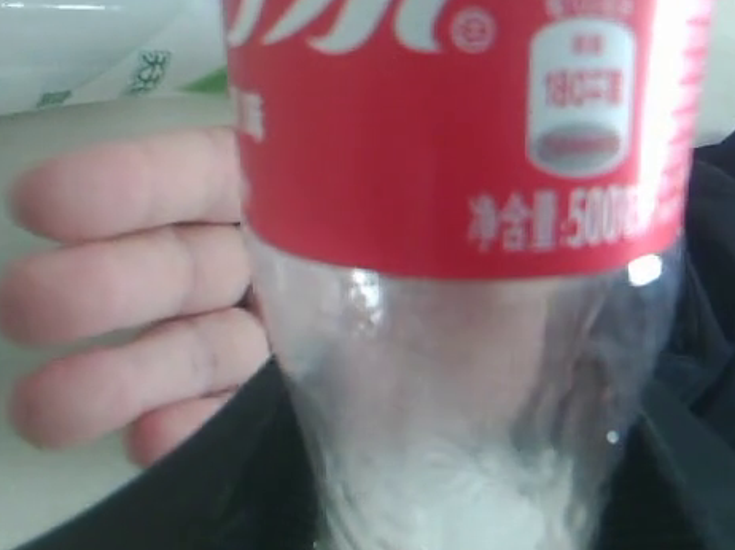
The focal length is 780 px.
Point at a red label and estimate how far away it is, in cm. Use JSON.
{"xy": [468, 24], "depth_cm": 6.2}
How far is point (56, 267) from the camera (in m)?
0.129
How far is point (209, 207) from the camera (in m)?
0.158
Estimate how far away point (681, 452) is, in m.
0.084
